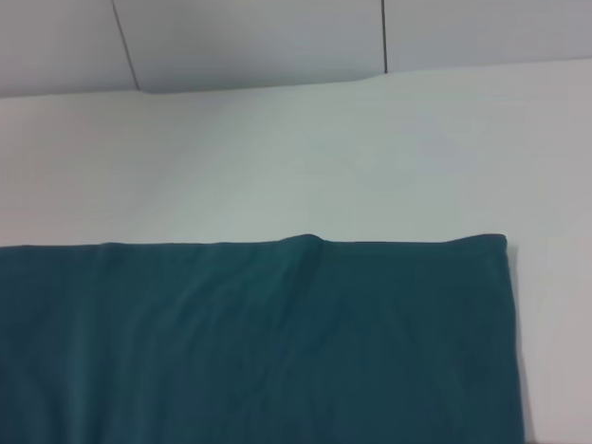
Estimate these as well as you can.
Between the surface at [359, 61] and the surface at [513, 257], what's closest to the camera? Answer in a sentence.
Of the surface at [513, 257] and the surface at [359, 61], the one nearer the lens is the surface at [513, 257].
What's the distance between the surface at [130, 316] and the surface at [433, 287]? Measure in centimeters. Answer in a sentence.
The real-world distance between the surface at [130, 316] and the surface at [433, 287] is approximately 23.3 cm.
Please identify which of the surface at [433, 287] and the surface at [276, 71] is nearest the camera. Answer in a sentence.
Of the surface at [433, 287] and the surface at [276, 71], the one in front from the camera's view is the surface at [433, 287].
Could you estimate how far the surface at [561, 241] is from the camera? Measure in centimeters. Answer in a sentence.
Looking through the camera, the surface at [561, 241] is about 45.8 cm away.
